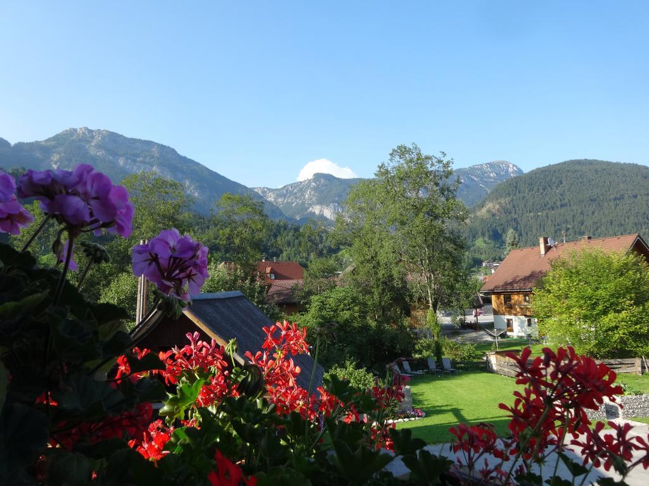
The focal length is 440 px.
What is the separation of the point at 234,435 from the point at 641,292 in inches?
867

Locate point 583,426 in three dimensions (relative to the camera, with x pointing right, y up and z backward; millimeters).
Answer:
(570, -405, -963)

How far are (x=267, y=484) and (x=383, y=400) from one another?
859 millimetres

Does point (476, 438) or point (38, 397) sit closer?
point (38, 397)

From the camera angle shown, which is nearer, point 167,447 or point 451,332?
point 167,447

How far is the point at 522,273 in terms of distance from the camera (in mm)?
34906

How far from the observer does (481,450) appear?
3.75 feet

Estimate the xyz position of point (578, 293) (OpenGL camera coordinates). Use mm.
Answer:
(10842, -2147, -18656)

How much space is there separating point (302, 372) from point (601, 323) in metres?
17.9

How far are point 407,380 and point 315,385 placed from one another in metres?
2.56

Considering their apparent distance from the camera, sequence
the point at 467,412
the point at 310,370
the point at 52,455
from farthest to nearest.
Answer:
the point at 467,412 > the point at 310,370 > the point at 52,455

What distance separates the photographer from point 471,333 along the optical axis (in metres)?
37.3

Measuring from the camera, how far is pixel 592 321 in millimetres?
18203

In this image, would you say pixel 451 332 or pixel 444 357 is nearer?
pixel 444 357

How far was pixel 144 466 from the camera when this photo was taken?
57 centimetres

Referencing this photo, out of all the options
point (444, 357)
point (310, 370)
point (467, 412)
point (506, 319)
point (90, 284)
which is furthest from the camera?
point (506, 319)

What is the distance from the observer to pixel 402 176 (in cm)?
2680

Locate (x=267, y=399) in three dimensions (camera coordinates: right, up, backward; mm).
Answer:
(-234, -647, -1807)

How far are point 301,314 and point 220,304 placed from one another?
16917 millimetres

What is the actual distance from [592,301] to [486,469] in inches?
806

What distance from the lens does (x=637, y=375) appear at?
17281 mm

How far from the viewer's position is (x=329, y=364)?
16.7 metres

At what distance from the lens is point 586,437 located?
37.9 inches
